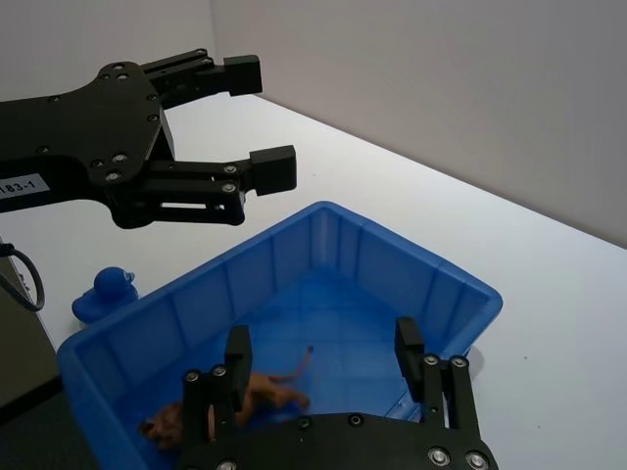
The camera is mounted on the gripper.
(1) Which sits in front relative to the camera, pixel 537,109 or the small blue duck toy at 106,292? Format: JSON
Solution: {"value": "small blue duck toy at 106,292"}
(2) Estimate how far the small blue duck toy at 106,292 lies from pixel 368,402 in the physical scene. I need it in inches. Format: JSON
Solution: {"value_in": 9.2}
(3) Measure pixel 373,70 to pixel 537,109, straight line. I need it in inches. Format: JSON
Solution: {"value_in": 9.6}
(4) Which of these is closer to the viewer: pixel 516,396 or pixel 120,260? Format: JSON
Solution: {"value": "pixel 516,396"}
